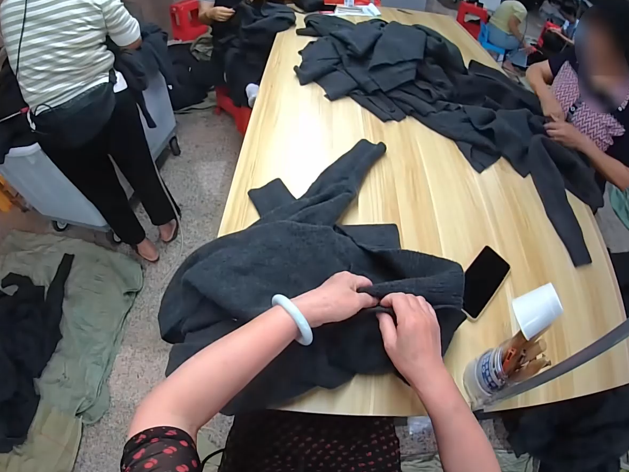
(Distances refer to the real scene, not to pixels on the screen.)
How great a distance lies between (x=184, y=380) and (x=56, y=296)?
1465mm

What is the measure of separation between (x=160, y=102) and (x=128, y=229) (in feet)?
2.371

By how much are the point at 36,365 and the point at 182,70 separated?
2001 millimetres

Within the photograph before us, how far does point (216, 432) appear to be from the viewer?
0.985 meters

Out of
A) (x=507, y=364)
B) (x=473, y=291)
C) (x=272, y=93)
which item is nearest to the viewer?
(x=507, y=364)

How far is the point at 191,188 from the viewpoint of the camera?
1.660 metres

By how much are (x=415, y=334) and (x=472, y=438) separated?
0.154 meters

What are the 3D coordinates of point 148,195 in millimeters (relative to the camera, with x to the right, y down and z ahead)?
(-665, -174, 1213)

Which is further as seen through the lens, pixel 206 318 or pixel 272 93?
pixel 272 93

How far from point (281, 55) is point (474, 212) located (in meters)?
0.868

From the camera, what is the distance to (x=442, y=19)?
1.380 meters

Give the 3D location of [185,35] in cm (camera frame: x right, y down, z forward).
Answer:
(-123.4, -212.0, 278.1)

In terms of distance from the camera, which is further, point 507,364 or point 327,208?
point 327,208

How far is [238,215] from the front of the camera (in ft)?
2.198

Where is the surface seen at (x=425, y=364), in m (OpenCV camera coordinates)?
(0.136, 0.147, 0.355)

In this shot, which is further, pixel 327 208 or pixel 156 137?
pixel 156 137

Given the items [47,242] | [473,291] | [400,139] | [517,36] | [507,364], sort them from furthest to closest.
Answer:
[517,36] → [47,242] → [400,139] → [473,291] → [507,364]

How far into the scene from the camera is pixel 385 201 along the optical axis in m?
0.695

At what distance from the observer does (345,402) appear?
46.3cm

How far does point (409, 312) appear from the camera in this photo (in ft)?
1.246

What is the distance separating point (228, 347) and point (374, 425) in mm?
407

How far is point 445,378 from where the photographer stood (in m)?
0.347

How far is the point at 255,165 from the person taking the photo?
751 millimetres
